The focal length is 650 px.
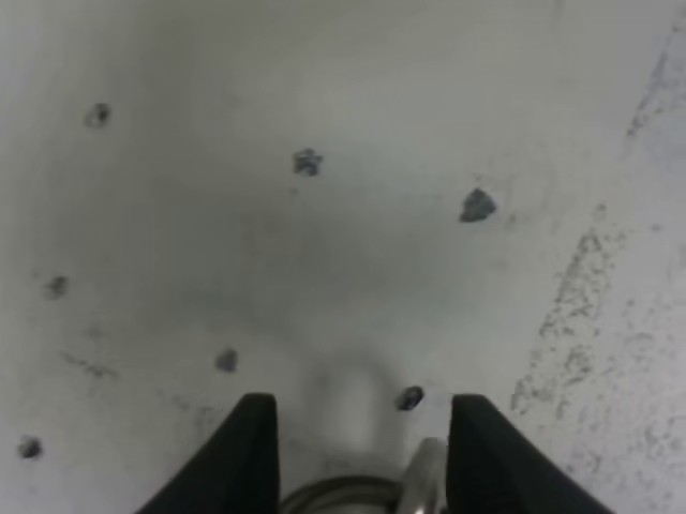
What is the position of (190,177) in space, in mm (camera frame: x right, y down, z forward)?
(-58, -31, 238)

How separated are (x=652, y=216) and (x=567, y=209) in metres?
0.025

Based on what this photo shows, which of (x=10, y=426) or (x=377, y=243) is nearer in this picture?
(x=377, y=243)

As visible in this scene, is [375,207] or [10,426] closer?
[375,207]

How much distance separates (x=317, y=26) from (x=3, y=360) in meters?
0.177

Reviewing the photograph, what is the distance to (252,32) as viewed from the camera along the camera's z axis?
0.230m

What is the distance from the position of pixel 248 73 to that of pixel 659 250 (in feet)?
0.492

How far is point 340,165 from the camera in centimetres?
22.7

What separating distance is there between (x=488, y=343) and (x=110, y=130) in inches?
6.20

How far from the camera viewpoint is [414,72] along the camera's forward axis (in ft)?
0.719

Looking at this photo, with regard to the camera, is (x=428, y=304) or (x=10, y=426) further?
(x=10, y=426)

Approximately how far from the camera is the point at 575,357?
21.5cm

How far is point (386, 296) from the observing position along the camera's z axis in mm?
227

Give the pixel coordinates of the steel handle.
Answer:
(426, 473)

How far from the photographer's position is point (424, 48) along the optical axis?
21.8cm

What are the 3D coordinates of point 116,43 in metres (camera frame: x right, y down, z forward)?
(-0.085, -0.080, 0.241)

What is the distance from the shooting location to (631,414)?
213 mm

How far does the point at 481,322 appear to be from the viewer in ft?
0.724
